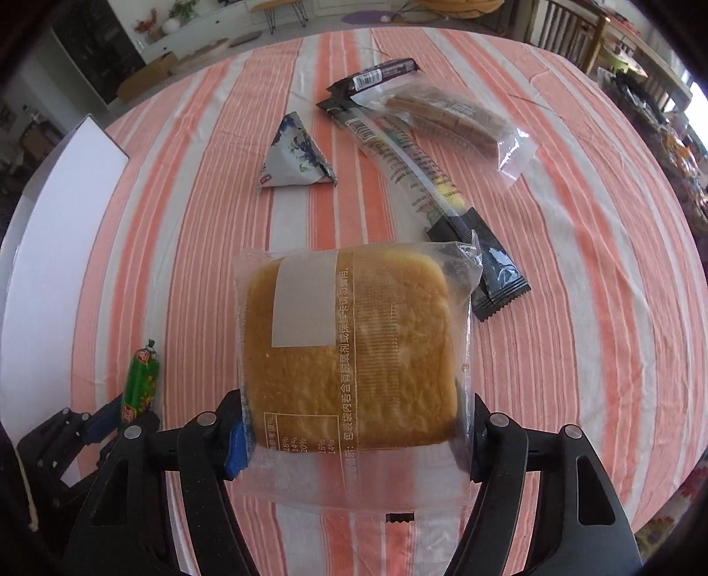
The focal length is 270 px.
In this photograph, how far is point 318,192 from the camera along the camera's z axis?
176 millimetres

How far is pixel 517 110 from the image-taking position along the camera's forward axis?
0.620ft

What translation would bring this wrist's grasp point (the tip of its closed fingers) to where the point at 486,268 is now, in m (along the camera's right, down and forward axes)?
(0.074, -0.050, 0.008)

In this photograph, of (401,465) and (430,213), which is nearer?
(401,465)

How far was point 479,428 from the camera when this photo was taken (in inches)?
2.93

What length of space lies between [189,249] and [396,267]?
16.2 cm

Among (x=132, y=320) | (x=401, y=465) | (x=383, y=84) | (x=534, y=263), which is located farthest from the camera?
(x=383, y=84)

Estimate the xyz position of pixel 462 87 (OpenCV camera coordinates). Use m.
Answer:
(0.114, -0.211, 0.204)

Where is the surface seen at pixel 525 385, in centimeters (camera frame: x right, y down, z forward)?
(9.9, 5.2, 12.5)

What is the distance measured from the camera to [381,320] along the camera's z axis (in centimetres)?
8.5

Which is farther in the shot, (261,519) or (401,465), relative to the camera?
(261,519)

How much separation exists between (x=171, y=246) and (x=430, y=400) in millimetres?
208

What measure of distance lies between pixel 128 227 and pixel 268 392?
0.242 metres

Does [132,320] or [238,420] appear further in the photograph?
[132,320]

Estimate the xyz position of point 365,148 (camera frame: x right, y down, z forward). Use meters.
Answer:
(0.011, -0.109, 0.185)

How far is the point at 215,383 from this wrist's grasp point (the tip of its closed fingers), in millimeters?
87

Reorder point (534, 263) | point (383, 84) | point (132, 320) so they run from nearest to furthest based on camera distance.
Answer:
point (534, 263), point (132, 320), point (383, 84)

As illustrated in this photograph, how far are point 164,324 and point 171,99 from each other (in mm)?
374

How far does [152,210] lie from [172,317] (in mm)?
117

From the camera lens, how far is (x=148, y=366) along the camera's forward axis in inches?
5.38

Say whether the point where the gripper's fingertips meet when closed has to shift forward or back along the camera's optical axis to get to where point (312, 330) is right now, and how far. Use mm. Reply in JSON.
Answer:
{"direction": "back", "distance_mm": 43}

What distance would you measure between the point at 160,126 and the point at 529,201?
427 mm

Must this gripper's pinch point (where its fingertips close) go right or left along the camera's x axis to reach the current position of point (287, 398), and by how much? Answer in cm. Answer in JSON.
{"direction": "left", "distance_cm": 2.1}

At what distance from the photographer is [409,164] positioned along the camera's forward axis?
160 mm

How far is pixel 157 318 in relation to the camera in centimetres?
16.3

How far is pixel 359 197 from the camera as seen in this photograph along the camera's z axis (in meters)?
0.171

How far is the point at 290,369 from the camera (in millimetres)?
84
